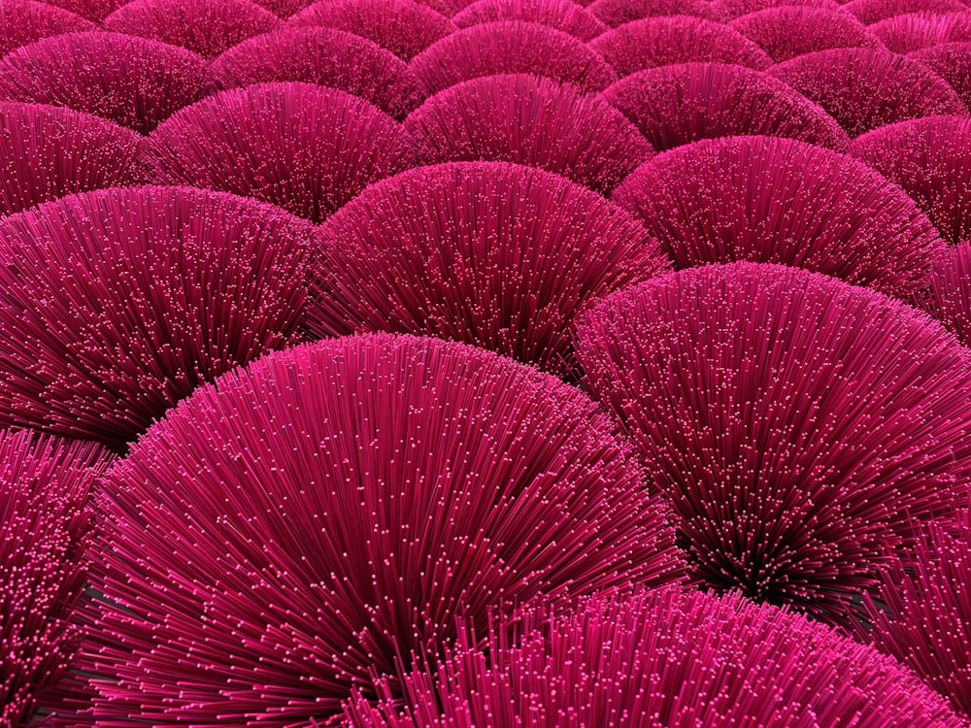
the spot at <753, 531> depth value:
5.7 ft
farther object (the dark red bundle seen at <477, 261> | the spot at <226, 396>):
The dark red bundle seen at <477, 261>
distance camera to the spot at <424, 617>:
5.0 ft
the spot at <952, 611> depth:
5.0 ft
